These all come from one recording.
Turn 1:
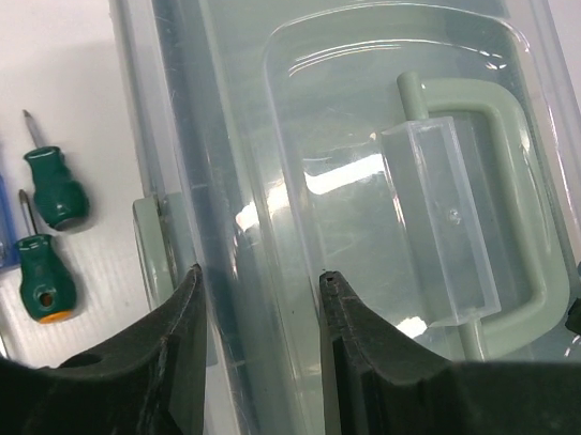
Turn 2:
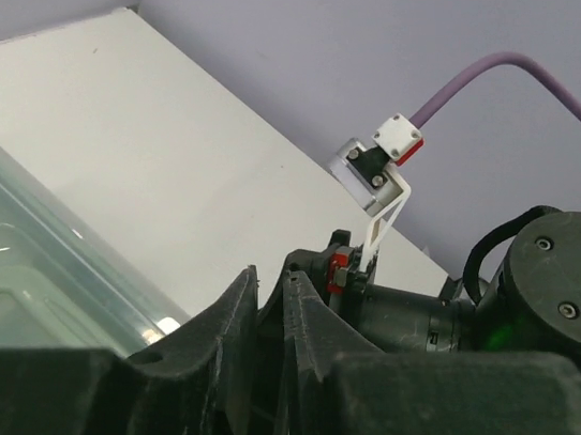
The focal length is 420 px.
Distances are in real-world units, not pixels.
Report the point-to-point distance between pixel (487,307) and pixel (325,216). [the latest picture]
0.457 m
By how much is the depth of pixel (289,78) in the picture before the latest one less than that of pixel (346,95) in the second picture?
0.465 m
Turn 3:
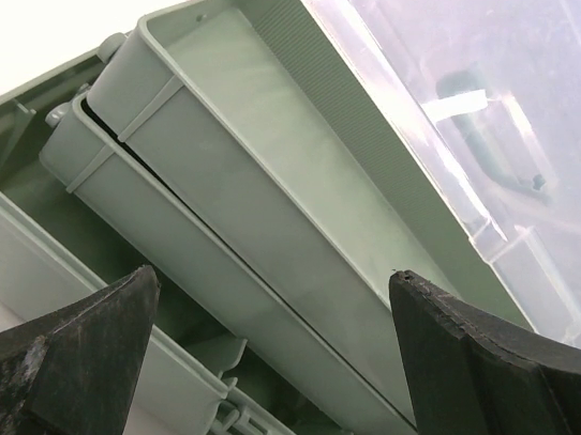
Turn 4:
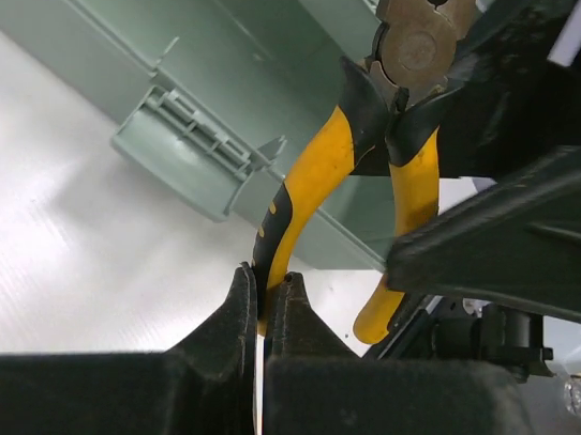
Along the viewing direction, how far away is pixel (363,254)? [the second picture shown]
0.228 m
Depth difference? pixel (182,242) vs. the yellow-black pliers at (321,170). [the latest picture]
0.256 m
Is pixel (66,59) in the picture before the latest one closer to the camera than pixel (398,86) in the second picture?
yes
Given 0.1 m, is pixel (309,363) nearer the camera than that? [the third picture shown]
no
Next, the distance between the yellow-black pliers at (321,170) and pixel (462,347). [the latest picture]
0.468 m
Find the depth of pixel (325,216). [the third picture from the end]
0.628 m
